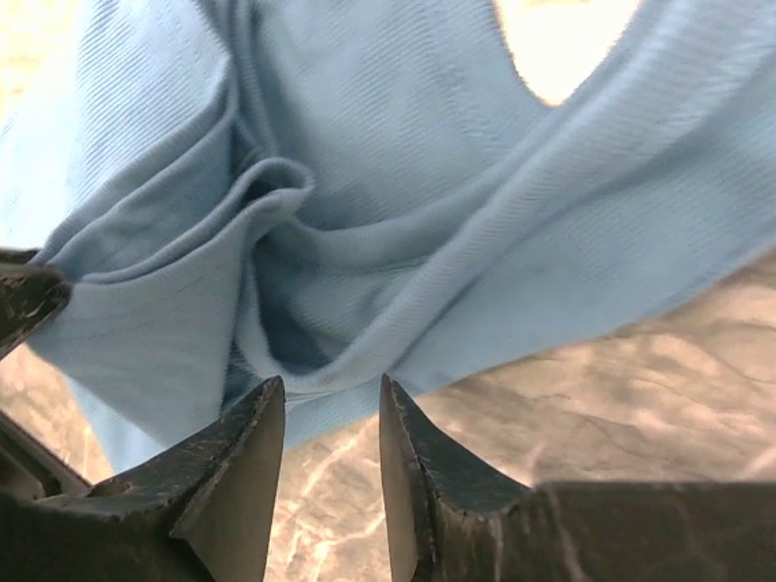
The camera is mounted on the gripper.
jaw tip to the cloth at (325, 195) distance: 6.9 cm
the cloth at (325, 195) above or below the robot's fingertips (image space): above
